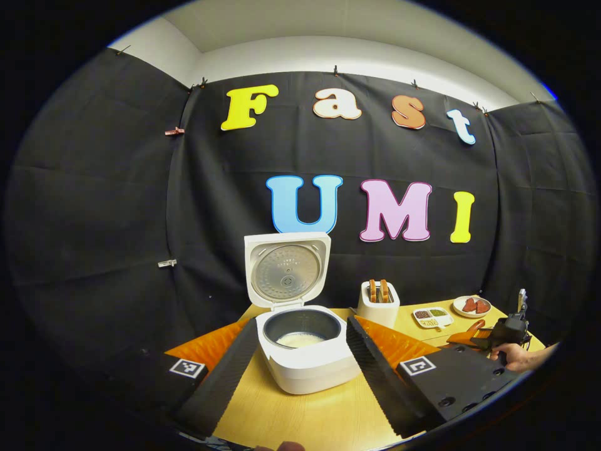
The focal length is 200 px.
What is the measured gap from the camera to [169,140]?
2.592ft

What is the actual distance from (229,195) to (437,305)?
1137mm

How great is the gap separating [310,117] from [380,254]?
0.78 metres

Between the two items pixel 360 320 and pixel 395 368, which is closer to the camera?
pixel 395 368

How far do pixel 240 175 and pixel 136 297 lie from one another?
2.613 ft

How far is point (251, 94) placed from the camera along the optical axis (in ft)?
2.68

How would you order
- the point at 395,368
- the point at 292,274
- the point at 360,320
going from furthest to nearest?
the point at 292,274 > the point at 360,320 > the point at 395,368

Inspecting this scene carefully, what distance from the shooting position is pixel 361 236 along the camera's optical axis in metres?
0.84

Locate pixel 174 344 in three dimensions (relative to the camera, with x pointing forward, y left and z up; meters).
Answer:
(0.729, 0.668, -0.720)

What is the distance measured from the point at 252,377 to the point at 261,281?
320 millimetres

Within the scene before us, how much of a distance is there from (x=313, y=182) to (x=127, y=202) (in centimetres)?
82.0

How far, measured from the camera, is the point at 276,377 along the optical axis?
32.6 cm

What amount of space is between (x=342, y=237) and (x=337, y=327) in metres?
0.46

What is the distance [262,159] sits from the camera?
0.85 m

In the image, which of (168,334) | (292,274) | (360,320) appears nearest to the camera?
(360,320)

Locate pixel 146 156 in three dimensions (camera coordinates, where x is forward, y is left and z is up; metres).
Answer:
(0.668, 0.706, 0.368)

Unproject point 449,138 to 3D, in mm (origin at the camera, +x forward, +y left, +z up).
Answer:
(735, -781, 519)

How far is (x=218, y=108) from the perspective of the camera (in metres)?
0.83

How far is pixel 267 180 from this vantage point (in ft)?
2.80

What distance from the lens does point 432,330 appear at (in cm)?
52.2

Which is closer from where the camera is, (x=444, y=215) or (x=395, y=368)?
(x=395, y=368)

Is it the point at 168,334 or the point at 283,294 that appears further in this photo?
the point at 168,334

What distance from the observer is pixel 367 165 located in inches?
31.99
